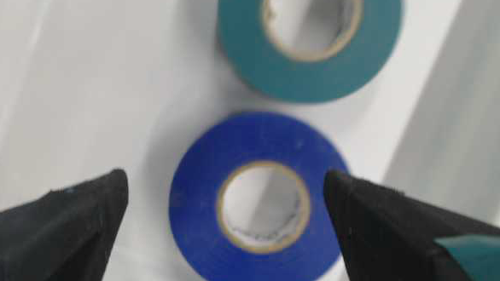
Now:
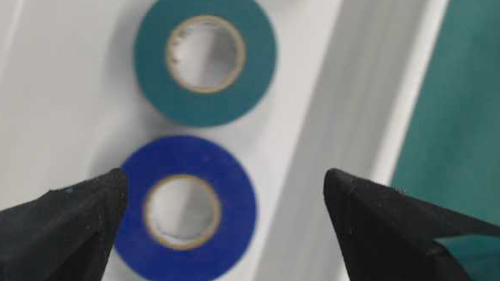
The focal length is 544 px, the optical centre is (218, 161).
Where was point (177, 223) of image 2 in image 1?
[249, 217]
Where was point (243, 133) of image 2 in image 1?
[340, 113]
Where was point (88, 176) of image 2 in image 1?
[145, 152]
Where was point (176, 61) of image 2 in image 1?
[272, 15]
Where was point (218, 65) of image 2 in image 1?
[320, 27]
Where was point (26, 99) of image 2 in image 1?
[75, 50]
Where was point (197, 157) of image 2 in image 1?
[288, 140]
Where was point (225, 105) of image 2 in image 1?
[330, 77]
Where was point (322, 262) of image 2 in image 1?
out of view
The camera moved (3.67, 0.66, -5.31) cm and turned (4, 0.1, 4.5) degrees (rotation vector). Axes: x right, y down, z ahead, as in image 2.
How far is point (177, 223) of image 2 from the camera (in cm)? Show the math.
Same point in image 1: (249, 217)
Lens distortion: small
Corrected for the turn = (249, 217) rotated by (-4, -0.1, -4.5) degrees = (254, 253)
Disparity in x = 254 - 177 = 77 px
Pixels from centre = 254 - 218 = 36 px
Depth = (focal length · move right - pixels from centre · move ahead) / disparity = (544 · 3.67 - 36 · (-5.31)) / 77 = (1996.48 - (-191.16)) / 77 = 2187.64 / 77 = 28.4 cm
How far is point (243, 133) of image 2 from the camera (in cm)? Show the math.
Same point in image 1: (340, 113)
Lens distortion: small
Corrected for the turn = (340, 113) rotated by (-4, -0.1, -4.5) degrees = (336, 142)
Disparity in x = 336 - 243 = 93 px
Pixels from centre = 336 - 218 = 118 px
Depth = (focal length · move right - pixels from centre · move ahead) / disparity = (544 · 3.67 - 118 · (-5.31)) / 93 = (1996.48 - (-626.58)) / 93 = 2623.06 / 93 = 28.2 cm
